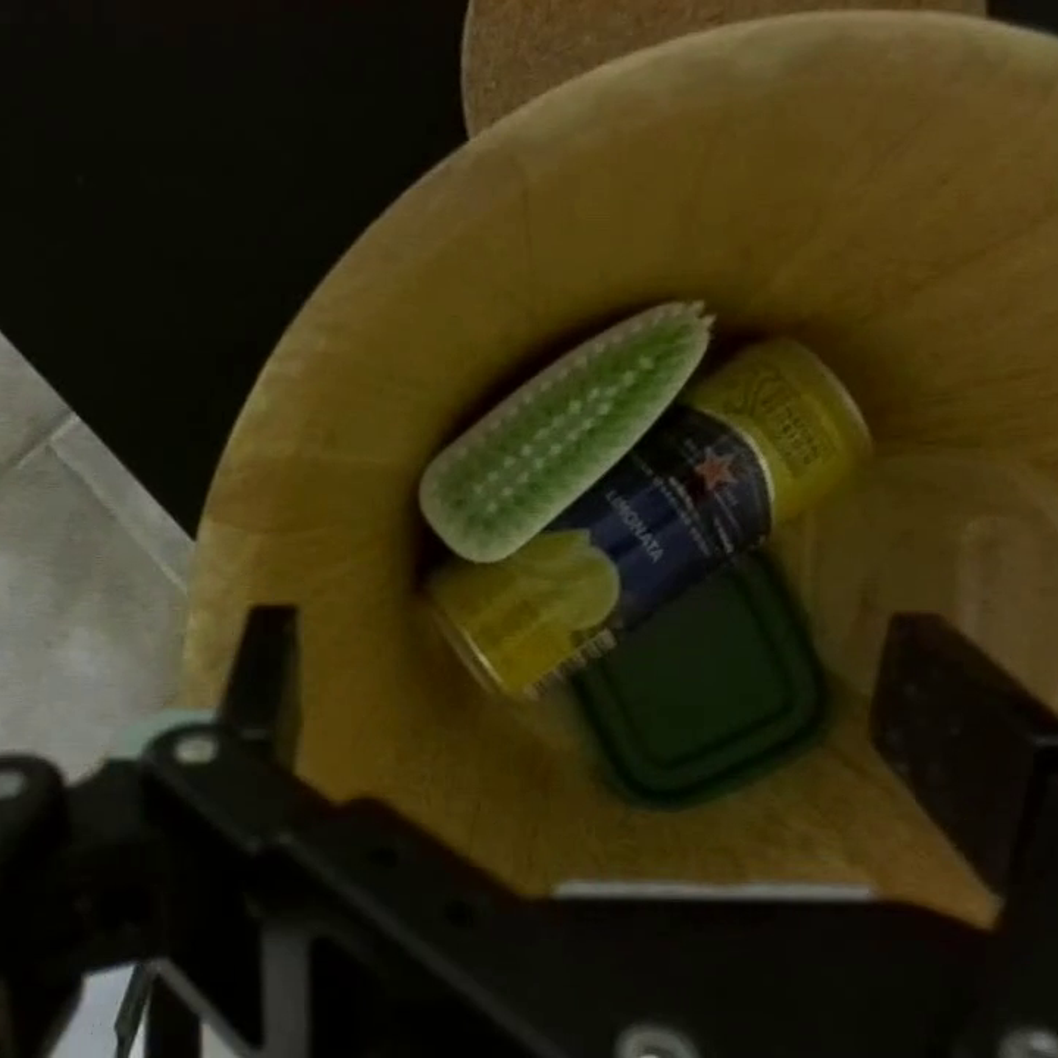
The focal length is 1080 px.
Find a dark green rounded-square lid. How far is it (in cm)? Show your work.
Position in the image: (711, 689)
Endpoints: (598, 755), (807, 632)
Span in the image = sqrt((807 - 598)^2 + (755 - 632)^2) = 243 px
Real span: about 8.9 cm
Depth = focal length * real span / span in the image = 1080 * 8.9 / 243 = 39.6 cm
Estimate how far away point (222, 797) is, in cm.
10.7
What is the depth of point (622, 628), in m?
0.348
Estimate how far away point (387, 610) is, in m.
0.347
